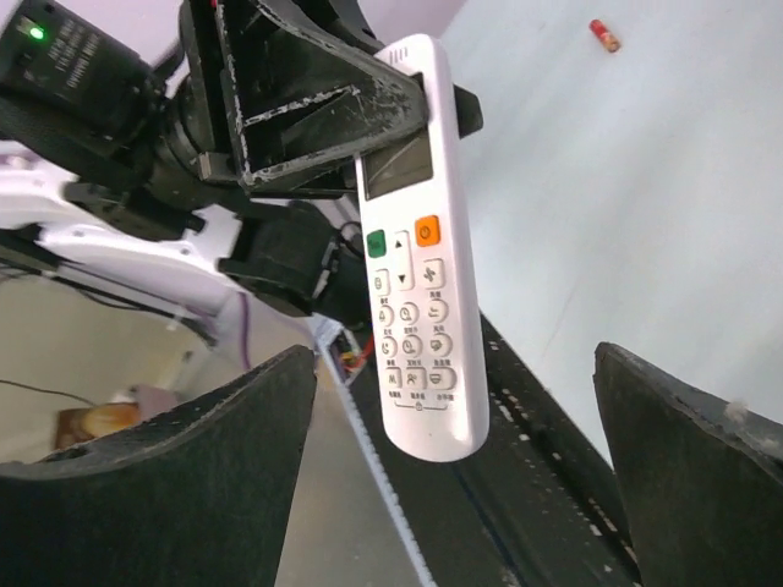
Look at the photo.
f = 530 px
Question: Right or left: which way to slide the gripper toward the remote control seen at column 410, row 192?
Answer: Left, as far as I can tell.

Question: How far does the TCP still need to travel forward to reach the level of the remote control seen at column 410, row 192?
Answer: Something like 5.8 cm.

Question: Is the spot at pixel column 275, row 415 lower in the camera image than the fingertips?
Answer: Yes.

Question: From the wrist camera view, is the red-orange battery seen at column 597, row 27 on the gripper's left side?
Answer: no

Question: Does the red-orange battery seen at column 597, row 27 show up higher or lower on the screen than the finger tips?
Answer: In the image, the red-orange battery seen at column 597, row 27 appears higher than the finger tips.

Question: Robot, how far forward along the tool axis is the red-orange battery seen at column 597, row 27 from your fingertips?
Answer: That'd be 38.8 cm.

